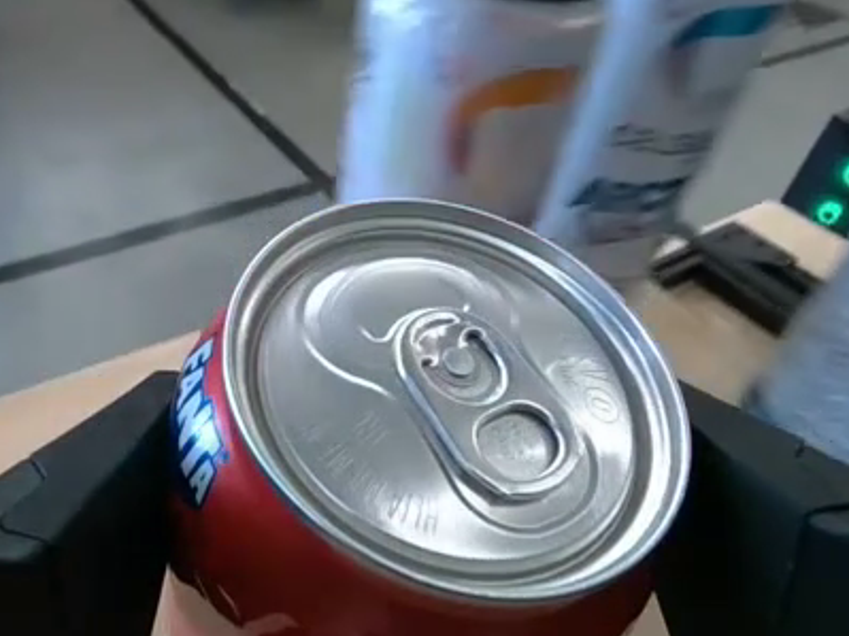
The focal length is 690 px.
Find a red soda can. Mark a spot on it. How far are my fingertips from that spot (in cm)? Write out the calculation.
Where the fingertips would meet: at (388, 406), depth ≈ 11.0 cm
Red soda can: at (430, 398), depth ≈ 8.0 cm
Forward = object depth − fingertip depth = 8.0 − 11.0 = -3.0 cm
Right of the fingertips ≈ 0.2 cm
Down from the fingertips ≈ -0.6 cm
Distance = √(forward² + right² + down²) = √((-3.0)² + 0.2² + (-0.6)²) = 3.1 cm
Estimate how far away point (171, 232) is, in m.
1.979
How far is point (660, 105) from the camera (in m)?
0.202
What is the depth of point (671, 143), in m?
0.209
